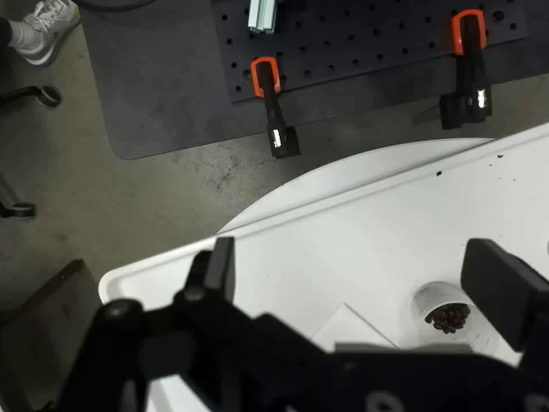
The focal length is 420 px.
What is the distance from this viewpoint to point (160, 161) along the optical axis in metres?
1.550

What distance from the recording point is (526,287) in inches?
4.97

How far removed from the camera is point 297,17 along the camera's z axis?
49.6 cm

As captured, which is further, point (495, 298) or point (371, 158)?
point (371, 158)

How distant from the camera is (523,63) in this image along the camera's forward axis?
1.552ft

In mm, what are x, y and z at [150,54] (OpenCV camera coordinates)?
(-157, -192, 528)

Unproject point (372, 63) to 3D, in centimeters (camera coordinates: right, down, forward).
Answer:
(11.4, -16.6, 49.2)

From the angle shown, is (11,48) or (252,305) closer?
(252,305)

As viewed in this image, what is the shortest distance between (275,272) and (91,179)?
50.06 inches

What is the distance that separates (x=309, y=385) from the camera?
0.259 feet

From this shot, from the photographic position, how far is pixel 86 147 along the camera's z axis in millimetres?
1585

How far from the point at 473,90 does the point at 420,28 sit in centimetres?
9.2

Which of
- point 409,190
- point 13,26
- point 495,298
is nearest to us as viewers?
point 495,298

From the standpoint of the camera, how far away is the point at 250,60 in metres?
0.510

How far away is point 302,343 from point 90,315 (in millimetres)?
1852

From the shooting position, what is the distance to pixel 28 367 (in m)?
1.805

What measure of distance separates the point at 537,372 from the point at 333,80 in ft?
1.525

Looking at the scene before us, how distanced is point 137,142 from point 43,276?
4.867 feet

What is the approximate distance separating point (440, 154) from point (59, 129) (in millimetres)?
1496

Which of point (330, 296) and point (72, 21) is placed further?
point (72, 21)

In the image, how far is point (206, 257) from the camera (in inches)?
5.72

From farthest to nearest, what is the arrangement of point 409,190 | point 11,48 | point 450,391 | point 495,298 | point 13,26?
1. point 11,48
2. point 13,26
3. point 409,190
4. point 495,298
5. point 450,391

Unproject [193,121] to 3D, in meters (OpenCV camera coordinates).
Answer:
(-0.102, -0.108, 0.529)
